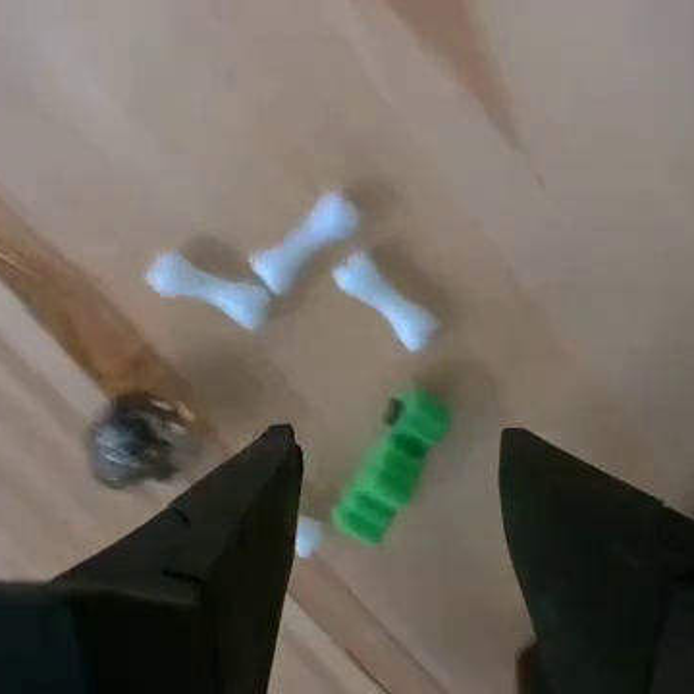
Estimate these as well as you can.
What's the distance between the gripper's fingertips and the white bone at (176,278)? A rough figure will do. Write numbers in words.
six centimetres
